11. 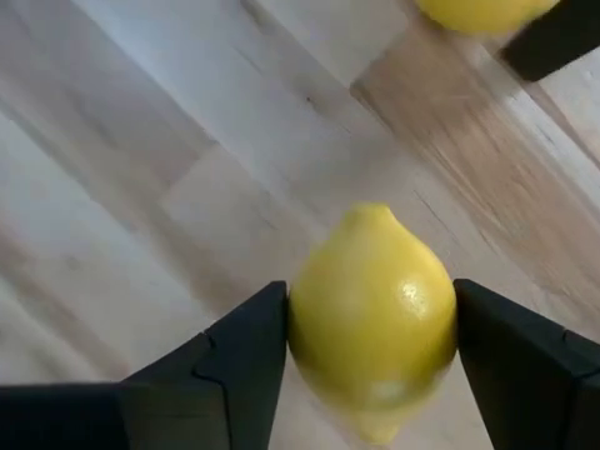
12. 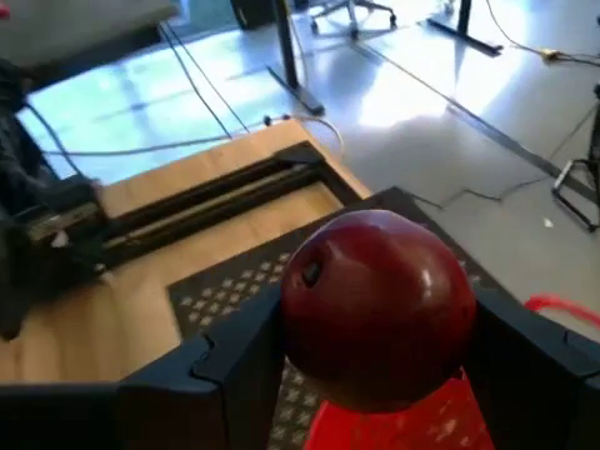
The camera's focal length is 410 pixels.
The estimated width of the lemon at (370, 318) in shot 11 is 45 mm.
